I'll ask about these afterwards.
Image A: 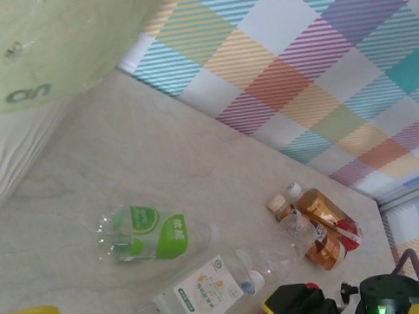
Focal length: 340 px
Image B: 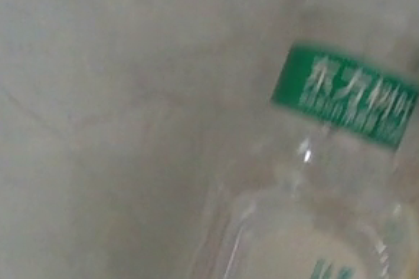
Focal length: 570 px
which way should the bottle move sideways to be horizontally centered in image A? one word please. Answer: right
